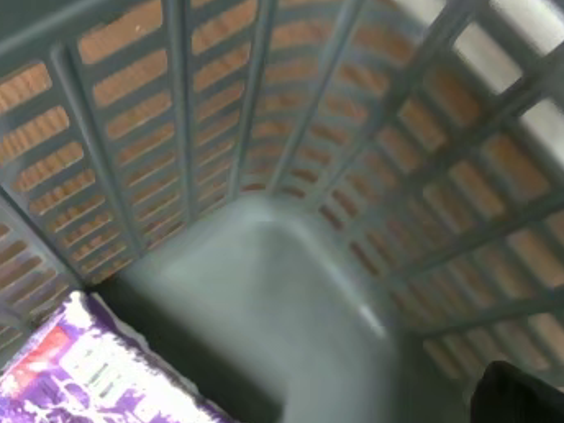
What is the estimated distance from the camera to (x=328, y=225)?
0.325 metres

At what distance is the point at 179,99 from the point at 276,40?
0.142 ft

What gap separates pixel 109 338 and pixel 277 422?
110 mm

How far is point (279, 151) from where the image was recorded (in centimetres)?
28.6

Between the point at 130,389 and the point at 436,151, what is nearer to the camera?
the point at 436,151

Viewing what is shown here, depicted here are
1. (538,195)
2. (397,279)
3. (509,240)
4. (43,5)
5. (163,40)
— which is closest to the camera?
(43,5)

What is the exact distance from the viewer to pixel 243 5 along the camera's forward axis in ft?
0.556

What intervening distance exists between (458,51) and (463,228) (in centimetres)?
8.3

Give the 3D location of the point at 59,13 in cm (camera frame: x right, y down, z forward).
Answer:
(-5.2, -4.7, 11.9)

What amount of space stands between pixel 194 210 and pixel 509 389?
8.67 inches

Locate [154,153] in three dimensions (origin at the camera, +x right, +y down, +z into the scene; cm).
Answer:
(-5.1, -2.3, 20.9)

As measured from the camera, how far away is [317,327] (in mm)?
324

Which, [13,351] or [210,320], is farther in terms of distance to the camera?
[210,320]

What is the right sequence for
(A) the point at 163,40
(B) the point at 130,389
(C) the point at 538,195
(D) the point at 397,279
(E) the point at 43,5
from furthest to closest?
(D) the point at 397,279
(B) the point at 130,389
(C) the point at 538,195
(A) the point at 163,40
(E) the point at 43,5

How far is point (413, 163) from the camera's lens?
0.243 m

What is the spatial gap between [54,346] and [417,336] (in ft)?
0.664

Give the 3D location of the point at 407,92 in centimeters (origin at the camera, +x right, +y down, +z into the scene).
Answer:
(4.9, -4.8, 22.0)

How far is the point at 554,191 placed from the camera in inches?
7.73

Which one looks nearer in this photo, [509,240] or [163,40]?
[163,40]

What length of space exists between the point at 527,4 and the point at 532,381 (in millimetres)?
122

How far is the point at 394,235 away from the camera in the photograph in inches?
11.22

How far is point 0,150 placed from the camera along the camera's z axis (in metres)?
0.145

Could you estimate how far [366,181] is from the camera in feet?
0.901
